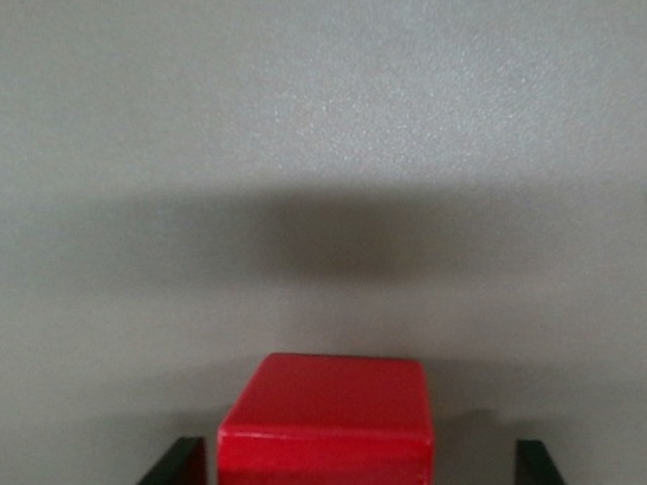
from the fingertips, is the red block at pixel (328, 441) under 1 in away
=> no
